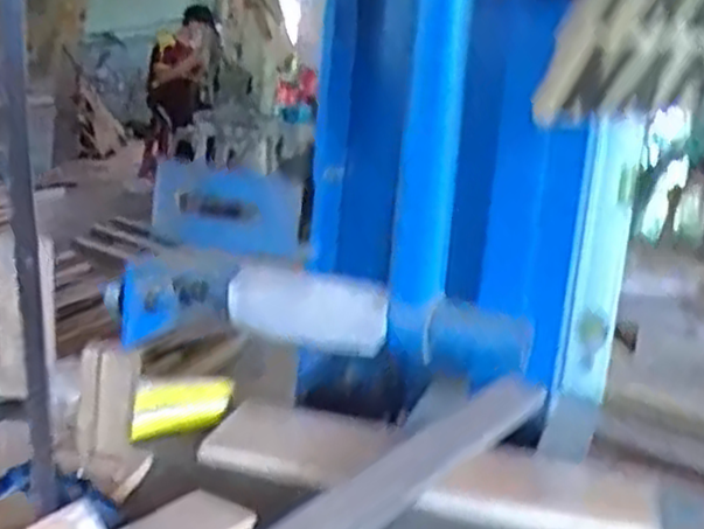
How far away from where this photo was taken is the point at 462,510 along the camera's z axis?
0.74 meters

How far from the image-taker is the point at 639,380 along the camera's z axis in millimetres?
2717

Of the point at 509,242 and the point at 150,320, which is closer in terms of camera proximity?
the point at 150,320

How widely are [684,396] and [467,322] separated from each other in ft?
6.37

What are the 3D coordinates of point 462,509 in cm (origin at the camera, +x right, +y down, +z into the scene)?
(9.0, 19.8, 73.9)

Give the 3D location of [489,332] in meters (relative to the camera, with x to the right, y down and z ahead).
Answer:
(0.148, 0.073, 0.972)

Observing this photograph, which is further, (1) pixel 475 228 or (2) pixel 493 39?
(1) pixel 475 228

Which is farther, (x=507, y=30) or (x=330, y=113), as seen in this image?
(x=330, y=113)

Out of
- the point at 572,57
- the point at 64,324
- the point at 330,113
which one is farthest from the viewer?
the point at 64,324

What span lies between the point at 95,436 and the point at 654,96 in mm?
507

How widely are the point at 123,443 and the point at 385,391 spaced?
36.8 cm

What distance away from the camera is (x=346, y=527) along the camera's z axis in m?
0.69

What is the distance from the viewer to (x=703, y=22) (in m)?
0.62

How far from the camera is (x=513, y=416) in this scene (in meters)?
0.86

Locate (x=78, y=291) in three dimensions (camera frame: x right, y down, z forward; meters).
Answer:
(-0.625, 0.061, 2.115)

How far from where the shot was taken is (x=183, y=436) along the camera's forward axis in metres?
0.87

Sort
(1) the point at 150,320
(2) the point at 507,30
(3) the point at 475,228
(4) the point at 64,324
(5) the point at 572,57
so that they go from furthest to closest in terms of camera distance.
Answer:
(4) the point at 64,324
(3) the point at 475,228
(2) the point at 507,30
(5) the point at 572,57
(1) the point at 150,320

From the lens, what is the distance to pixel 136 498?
2.419ft

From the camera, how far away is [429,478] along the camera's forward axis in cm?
76.1

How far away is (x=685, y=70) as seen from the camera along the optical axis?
25.79 inches

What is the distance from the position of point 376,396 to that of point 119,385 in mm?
389

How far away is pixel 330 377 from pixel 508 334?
222 millimetres

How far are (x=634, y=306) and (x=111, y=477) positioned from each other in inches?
90.59
